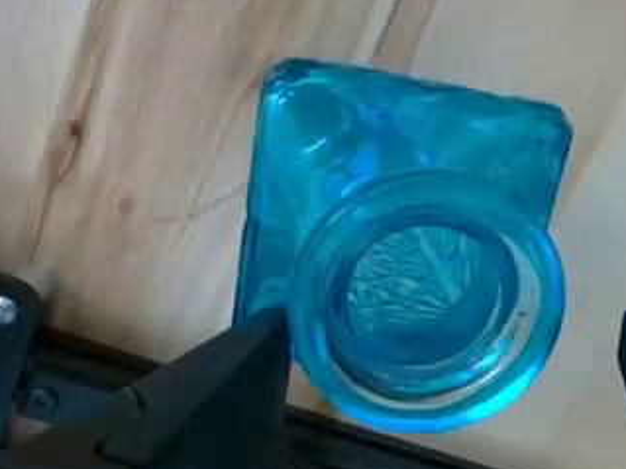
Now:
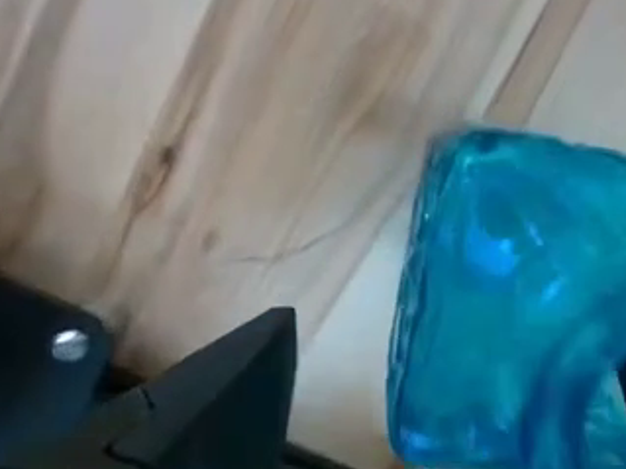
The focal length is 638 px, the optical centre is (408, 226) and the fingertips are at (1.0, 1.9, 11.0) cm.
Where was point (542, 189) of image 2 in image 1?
[344, 108]
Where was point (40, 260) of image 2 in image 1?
out of view
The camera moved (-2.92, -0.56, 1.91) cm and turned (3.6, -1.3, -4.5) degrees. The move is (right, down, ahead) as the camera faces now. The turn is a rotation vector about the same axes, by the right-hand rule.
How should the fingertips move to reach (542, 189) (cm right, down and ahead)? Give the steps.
In image 1: (344, 108)
Lens distortion: small
Corrected for the turn = (344, 108) rotated by (-3.6, 1.3, 4.5) degrees = (367, 145)
Parallax in x = 367 - 542 = -175 px
Pixels from centre = 367 - 408 = -41 px
Depth = (focal length · move right - pixels from centre · move ahead) / parallax = (638 · (-2.92) - (-41) · 1.91) / (-175) = (-1862.96 - (-78.31)) / (-175) = -1784.65 / (-175) = 10.2 cm
Right of the camera = (x - centre x) · depth / focal length = (542 - 408) · 10.2 / 638 = 2.1 cm
Down from the camera = (y - centre y) · depth / focal length = (189 - 226) · 10.2 / 638 = -0.6 cm
Offset = (right, down, depth) - fingertips = (2.1, -0.6, 10.2) - (1.0, 1.9, 11.0) = (1.1, -2.5, -0.8) cm
Between the fingers? no
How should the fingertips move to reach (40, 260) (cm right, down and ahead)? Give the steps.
In image 1: out of view, so can't triangulate
Depth ≈ 19.8 cm
Right of the camera = (x - centre x) · depth / focal length = (40 - 408) · 19.8 / 638 = -11.4 cm
Down from the camera = (y - centre y) · depth / focal length = (260 - 226) · 19.8 / 638 = 1.1 cm
Offset = (right, down, depth) - fingertips = (-11.4, 1.1, 19.8) - (1.0, 1.9, 11.0) = (-12.4, -0.8, 8.8) cm
Between the fingers? no
